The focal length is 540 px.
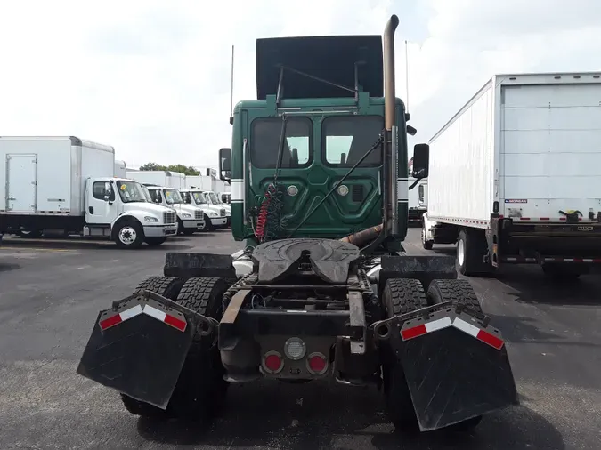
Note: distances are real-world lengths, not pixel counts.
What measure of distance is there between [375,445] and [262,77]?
472 centimetres

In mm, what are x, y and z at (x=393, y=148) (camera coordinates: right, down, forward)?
(840, -684, 4844)

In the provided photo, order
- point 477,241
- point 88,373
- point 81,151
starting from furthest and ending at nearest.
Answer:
point 81,151, point 477,241, point 88,373

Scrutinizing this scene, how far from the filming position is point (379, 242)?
5.42 meters

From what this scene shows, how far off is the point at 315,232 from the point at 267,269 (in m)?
2.04

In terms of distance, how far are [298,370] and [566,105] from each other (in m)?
7.91

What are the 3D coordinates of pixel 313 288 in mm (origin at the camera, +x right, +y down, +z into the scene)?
(97, 465, 3938)

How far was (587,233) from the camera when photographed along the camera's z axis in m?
9.05

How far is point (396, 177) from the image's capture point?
200 inches

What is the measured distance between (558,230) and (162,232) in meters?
12.9

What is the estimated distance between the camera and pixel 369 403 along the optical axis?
443 cm

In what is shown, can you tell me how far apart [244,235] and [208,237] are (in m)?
17.7

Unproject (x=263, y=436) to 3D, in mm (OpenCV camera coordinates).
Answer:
(-258, 1492, 3807)

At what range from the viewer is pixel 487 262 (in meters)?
10.4

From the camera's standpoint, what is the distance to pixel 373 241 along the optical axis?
5.50 m

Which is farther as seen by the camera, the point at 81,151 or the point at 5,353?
the point at 81,151

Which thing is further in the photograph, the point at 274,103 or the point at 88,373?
the point at 274,103

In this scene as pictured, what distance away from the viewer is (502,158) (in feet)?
30.7

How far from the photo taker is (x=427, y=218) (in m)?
17.7

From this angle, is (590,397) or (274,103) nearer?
(590,397)

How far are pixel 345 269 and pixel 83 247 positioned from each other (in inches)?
642

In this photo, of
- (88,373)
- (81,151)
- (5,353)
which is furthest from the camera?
(81,151)

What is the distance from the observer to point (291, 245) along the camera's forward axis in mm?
4613
